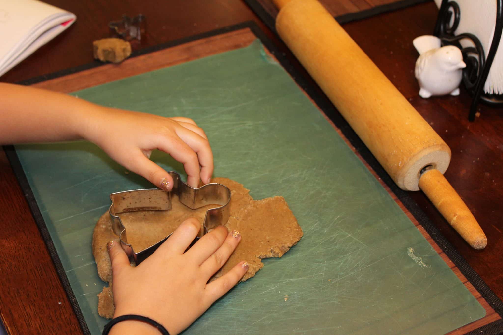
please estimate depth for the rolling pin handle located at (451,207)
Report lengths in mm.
637
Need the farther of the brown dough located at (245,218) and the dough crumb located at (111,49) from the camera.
dough crumb
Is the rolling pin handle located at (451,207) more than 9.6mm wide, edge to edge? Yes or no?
yes
